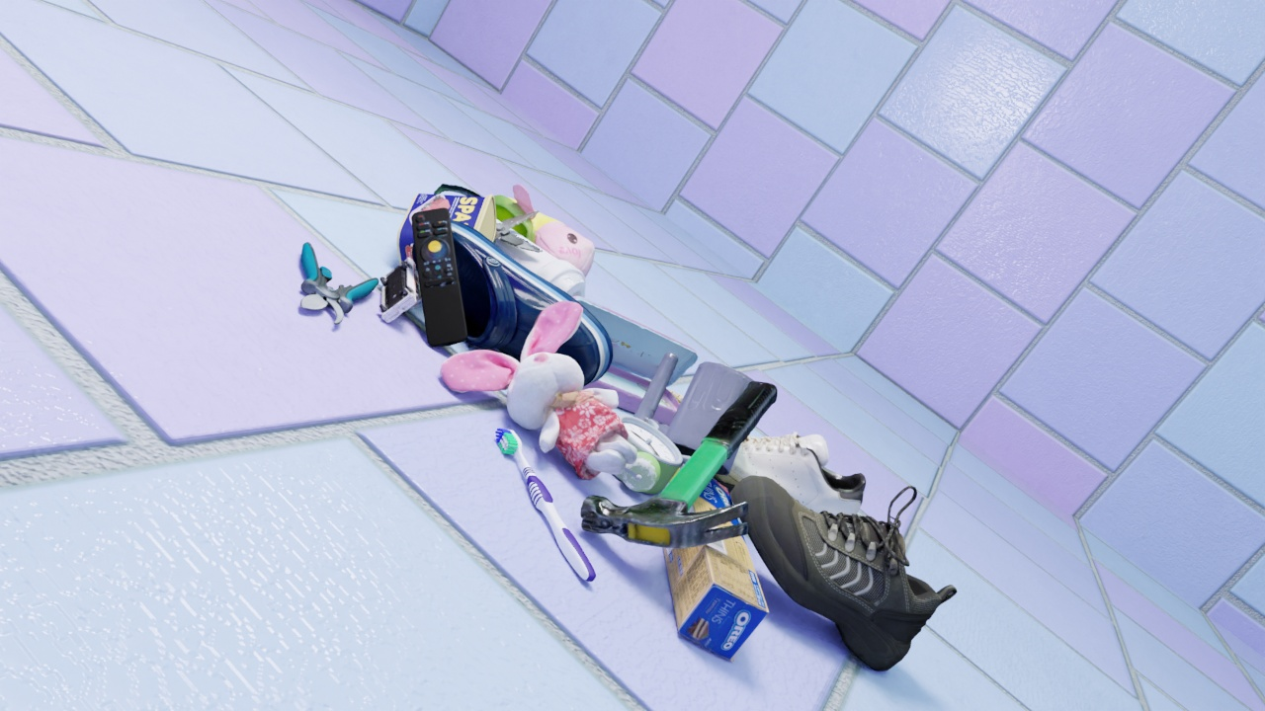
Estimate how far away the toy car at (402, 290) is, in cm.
93.1
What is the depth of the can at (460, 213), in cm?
106.5
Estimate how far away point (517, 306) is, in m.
0.914
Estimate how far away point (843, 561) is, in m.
0.791
